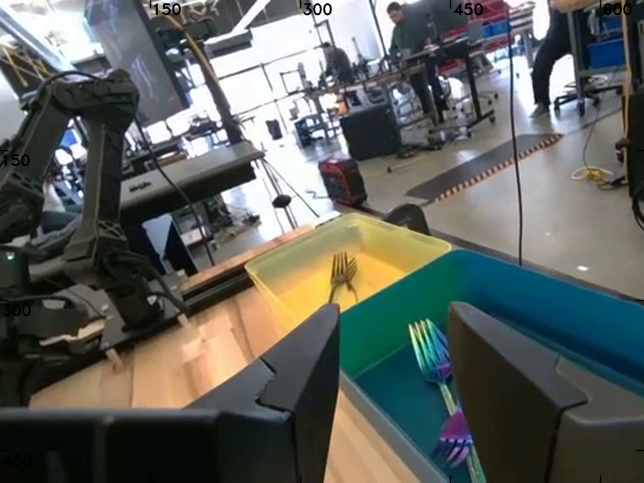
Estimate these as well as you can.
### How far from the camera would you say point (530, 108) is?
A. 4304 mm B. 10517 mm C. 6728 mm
A.

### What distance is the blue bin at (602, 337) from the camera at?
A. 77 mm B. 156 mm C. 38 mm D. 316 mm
D.

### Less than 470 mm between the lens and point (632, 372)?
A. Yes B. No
A.

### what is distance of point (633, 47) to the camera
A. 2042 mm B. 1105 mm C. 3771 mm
A.

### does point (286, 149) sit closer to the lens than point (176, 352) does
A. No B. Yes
A.

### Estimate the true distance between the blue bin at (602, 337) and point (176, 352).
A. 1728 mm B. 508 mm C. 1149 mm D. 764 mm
B.

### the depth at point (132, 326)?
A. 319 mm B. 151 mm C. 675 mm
C.

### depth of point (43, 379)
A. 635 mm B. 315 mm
A.

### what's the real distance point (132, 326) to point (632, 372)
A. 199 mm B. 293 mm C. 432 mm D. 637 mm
D.

